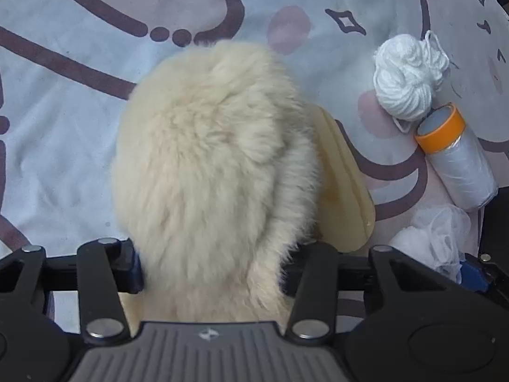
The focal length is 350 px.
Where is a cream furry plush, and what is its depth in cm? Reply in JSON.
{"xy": [217, 172], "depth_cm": 10.7}
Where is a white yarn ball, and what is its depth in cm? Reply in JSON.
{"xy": [412, 66], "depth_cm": 21.2}
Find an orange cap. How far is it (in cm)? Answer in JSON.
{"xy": [435, 140], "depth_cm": 21.7}
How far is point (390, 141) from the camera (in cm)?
23.5
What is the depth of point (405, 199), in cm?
22.9
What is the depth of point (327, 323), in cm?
6.1
